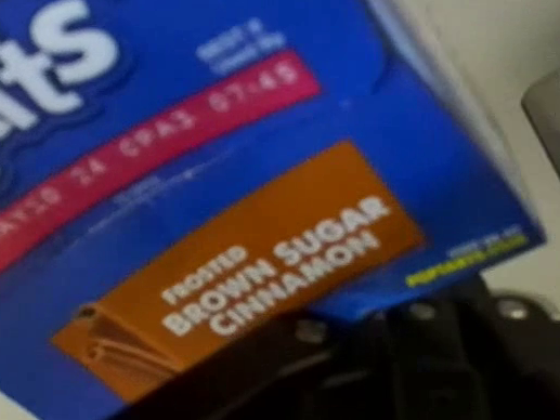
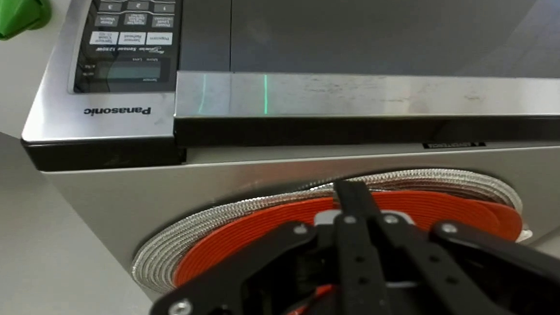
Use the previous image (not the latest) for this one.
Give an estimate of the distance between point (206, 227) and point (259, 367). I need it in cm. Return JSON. {"estimate_cm": 2.1}
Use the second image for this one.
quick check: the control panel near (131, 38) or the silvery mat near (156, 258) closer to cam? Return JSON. {"estimate": "control panel"}
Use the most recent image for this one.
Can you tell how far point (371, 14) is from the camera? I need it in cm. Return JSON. {"estimate_cm": 30.5}
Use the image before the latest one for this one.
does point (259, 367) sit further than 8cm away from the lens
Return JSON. {"estimate": true}
